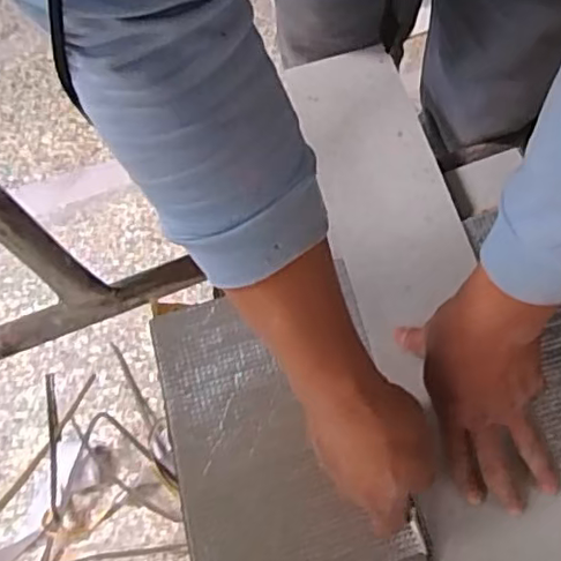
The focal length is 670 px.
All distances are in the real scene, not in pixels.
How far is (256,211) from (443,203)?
0.298m

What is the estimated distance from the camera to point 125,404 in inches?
45.09

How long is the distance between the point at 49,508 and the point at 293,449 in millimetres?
671

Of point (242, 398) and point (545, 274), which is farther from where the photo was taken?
point (242, 398)

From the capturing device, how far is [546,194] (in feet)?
1.076

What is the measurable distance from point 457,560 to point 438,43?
450 mm

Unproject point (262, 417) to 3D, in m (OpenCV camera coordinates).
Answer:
(-0.011, 0.113, 0.574)

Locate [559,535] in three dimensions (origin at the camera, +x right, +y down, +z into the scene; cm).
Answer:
(21.7, 19.6, 50.3)

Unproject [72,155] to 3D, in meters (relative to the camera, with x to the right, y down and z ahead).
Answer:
(-0.394, -0.248, 1.350)

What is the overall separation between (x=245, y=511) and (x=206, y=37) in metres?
0.377

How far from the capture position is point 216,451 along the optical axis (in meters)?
0.570

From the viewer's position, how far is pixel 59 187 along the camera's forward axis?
1.329 metres

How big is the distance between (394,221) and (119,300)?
0.272 m

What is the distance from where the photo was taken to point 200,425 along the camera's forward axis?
22.76 inches

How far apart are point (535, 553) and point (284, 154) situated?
366mm

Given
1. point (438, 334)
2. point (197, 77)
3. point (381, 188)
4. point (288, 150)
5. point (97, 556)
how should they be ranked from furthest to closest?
point (97, 556), point (381, 188), point (438, 334), point (288, 150), point (197, 77)

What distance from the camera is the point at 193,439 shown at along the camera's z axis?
1.887ft

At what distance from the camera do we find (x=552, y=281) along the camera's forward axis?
0.355m

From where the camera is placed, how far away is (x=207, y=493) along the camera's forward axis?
56.0 cm

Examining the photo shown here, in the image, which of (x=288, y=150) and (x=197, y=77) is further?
(x=288, y=150)

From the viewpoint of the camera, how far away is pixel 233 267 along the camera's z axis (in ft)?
1.221

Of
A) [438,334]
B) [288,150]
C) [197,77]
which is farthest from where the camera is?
[438,334]
